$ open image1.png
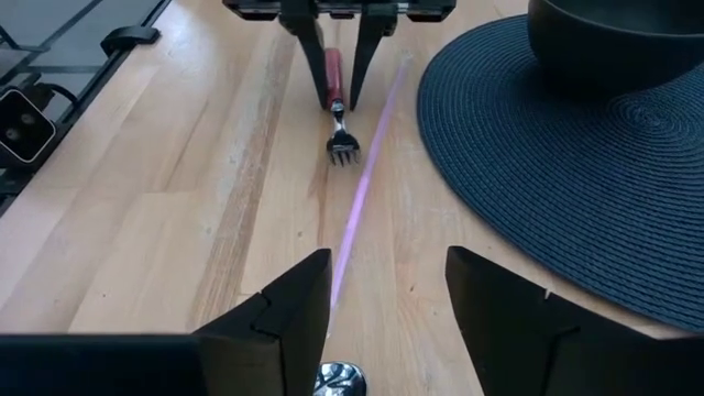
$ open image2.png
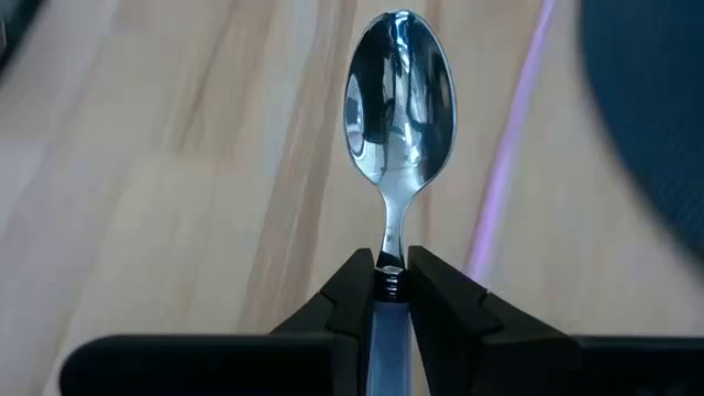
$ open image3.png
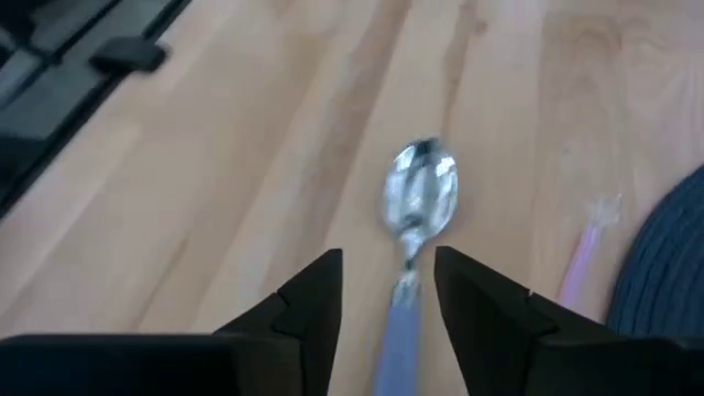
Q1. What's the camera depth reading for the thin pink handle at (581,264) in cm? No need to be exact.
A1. ~15 cm

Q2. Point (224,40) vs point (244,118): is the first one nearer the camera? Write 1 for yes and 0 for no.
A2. 0

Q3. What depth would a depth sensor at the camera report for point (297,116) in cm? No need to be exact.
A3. ~21 cm

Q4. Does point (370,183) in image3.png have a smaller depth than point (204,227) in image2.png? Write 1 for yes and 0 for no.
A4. 0

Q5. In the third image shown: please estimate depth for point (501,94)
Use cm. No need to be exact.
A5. ~20 cm

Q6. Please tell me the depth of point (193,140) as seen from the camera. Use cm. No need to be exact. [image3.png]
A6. ~21 cm

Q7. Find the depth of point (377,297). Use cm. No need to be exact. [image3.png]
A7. ~15 cm

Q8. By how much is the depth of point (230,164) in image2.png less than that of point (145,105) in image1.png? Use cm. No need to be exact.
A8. 16 cm

